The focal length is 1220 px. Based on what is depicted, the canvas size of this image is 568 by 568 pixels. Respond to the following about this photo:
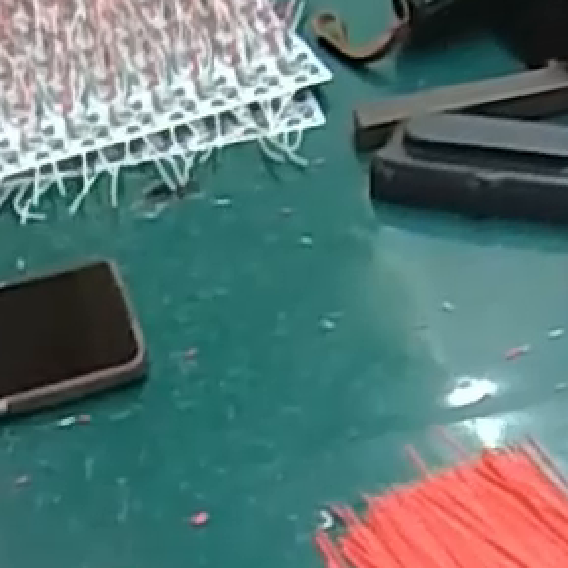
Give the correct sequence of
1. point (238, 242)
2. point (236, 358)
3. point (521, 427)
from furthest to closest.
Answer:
point (238, 242)
point (236, 358)
point (521, 427)

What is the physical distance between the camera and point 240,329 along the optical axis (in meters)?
0.495

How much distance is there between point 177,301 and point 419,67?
205 mm

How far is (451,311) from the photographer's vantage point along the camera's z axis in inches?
19.10

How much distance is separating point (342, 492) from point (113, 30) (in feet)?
1.118

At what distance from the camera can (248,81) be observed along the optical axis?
0.624 metres

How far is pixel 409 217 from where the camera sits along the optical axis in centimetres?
54.6

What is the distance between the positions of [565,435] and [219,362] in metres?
0.138

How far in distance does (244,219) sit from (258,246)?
0.070 feet

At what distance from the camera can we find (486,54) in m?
0.612

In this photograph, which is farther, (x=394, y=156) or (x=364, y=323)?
(x=394, y=156)

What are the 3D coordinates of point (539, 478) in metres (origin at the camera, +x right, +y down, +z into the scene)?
(0.087, 0.066, 0.409)

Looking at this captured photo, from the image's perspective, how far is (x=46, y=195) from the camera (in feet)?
1.919

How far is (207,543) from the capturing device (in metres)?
0.410

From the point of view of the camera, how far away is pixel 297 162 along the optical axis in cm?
58.0

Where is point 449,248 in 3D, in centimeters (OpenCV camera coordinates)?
(7.1, -1.5, 52.2)

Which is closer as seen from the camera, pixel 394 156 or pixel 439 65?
pixel 394 156

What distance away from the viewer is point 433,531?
0.395 m

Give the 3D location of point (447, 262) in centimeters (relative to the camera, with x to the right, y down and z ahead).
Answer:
(6.9, -0.9, 51.4)

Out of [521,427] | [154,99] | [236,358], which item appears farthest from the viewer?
[154,99]

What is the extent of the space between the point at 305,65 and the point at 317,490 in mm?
277

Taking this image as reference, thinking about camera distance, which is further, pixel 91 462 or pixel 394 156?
pixel 394 156

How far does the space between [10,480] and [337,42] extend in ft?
1.109
